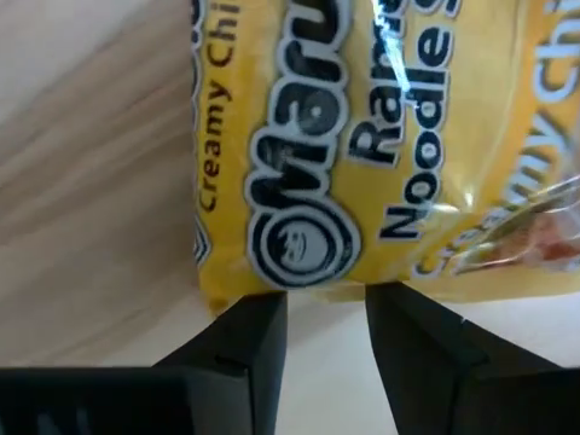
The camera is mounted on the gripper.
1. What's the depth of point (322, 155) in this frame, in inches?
Roughly 2.8 in
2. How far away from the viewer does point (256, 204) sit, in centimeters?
Roughly 7.6 cm
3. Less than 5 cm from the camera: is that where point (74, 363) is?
No
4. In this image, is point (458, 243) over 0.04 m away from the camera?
Yes
